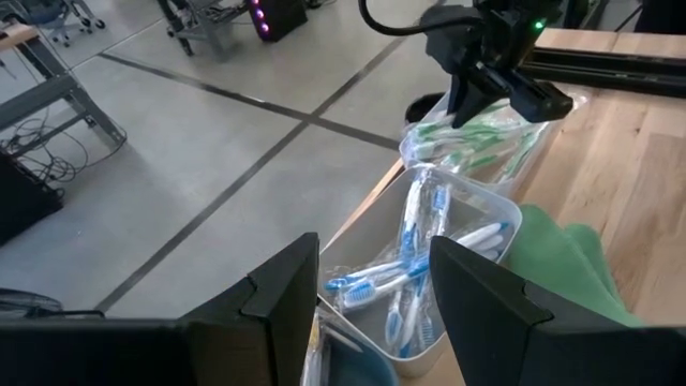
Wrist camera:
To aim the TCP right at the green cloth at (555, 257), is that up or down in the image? Down.
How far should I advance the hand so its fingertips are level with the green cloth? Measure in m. Approximately 0.219 m.
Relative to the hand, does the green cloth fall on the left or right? Right.
